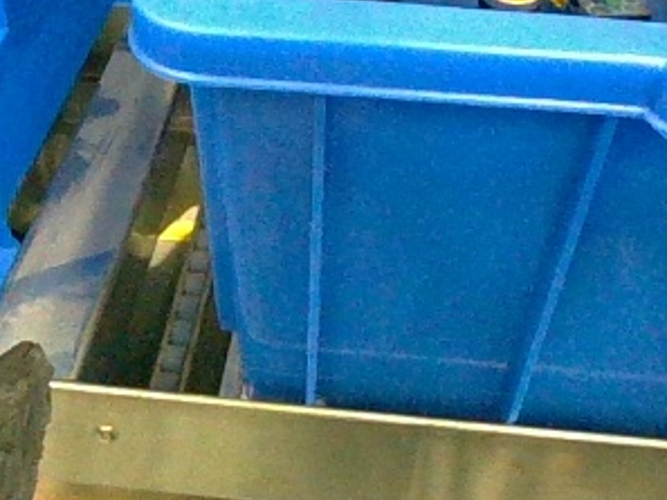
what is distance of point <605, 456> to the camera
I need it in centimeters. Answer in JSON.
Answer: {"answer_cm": 28.3}
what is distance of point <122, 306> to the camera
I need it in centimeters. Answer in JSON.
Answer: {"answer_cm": 33.0}
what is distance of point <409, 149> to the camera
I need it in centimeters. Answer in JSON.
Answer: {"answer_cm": 21.1}
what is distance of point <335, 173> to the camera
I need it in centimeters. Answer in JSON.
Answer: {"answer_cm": 21.9}
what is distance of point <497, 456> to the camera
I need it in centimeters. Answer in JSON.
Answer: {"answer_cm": 28.9}
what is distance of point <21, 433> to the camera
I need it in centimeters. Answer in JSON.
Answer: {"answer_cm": 9.3}
